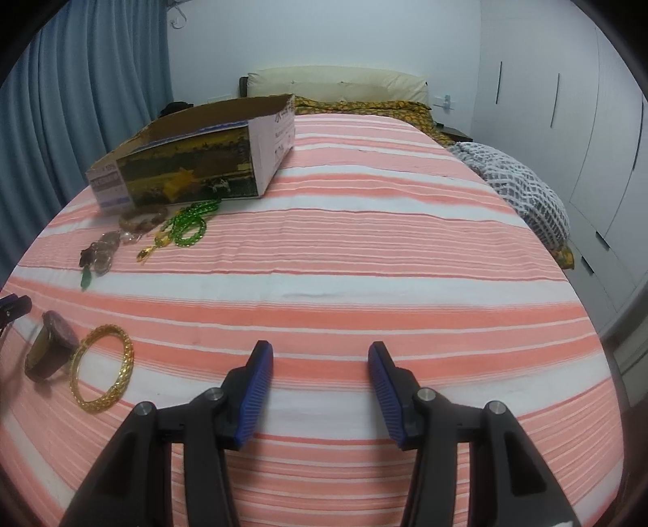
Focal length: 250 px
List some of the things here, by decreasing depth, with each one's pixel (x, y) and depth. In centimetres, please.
cream headboard: [320, 83]; 166.5 cm
brown bracelet: [160, 212]; 23.5 cm
cardboard box: [233, 148]; 20.7 cm
gold jewelry piece: [162, 239]; 20.3 cm

